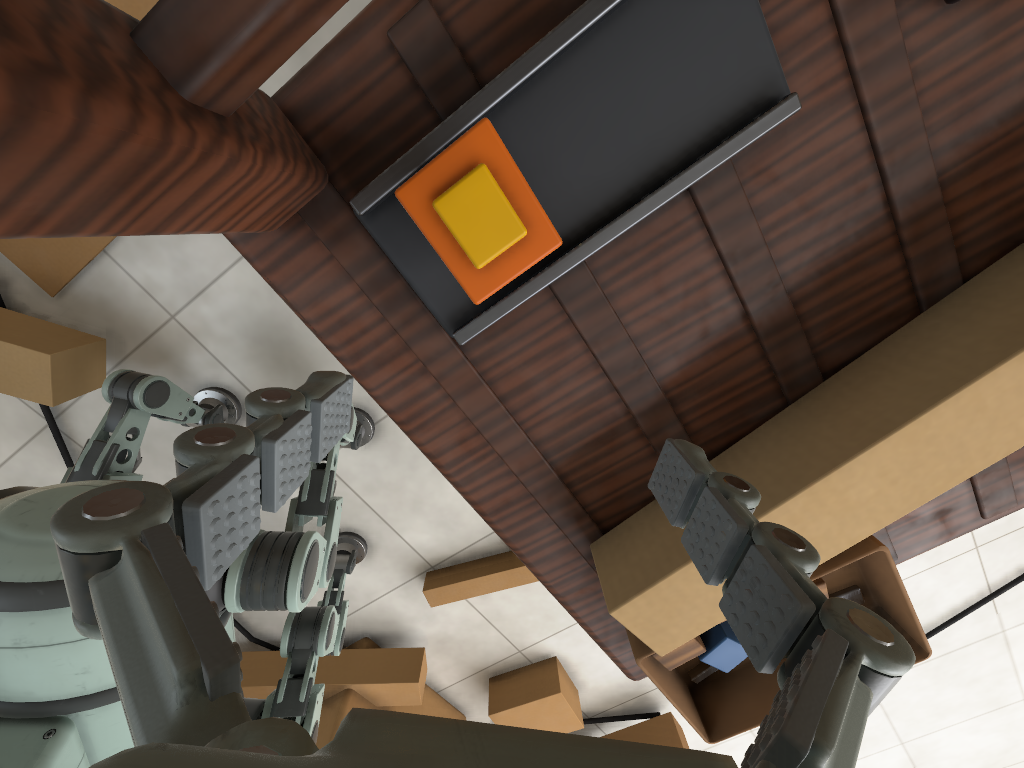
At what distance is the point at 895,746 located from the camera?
139.0 cm

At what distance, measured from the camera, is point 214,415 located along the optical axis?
78.3cm

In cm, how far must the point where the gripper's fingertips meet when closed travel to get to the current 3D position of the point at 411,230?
15.3

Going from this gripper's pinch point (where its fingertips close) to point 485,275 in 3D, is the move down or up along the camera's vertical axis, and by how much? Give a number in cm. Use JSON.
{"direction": "up", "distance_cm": 6.9}

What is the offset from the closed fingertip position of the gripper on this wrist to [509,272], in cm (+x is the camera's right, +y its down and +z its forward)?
(0.0, -7.0, 3.4)

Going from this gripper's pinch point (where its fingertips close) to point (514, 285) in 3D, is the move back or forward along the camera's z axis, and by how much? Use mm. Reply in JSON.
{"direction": "forward", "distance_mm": 102}

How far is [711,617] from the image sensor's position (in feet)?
0.99

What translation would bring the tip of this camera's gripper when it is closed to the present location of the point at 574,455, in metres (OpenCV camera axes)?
(0.053, 0.041, 0.182)

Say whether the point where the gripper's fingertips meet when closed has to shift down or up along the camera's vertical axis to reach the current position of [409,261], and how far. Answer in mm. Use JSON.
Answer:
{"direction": "up", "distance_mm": 94}

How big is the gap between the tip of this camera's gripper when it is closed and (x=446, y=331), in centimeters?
13.3

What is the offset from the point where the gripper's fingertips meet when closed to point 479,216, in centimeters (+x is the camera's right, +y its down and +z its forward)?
(-1.3, -9.0, 2.1)

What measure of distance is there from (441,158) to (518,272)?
56 millimetres

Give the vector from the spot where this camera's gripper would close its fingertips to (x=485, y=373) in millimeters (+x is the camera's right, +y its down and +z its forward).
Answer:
(-19, -26, 153)

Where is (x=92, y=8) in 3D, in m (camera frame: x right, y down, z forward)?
(-0.131, -0.117, 0.123)

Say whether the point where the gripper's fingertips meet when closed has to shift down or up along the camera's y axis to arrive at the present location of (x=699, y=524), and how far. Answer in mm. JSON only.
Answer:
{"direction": "down", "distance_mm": 24}

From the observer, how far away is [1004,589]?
1091 millimetres

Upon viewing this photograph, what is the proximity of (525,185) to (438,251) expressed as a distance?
0.05m

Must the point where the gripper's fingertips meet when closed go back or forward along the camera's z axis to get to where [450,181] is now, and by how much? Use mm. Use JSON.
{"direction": "forward", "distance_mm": 20}

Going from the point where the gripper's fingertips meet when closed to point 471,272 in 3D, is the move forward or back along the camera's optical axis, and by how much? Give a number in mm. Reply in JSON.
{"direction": "forward", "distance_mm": 34}

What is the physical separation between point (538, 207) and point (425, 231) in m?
0.05
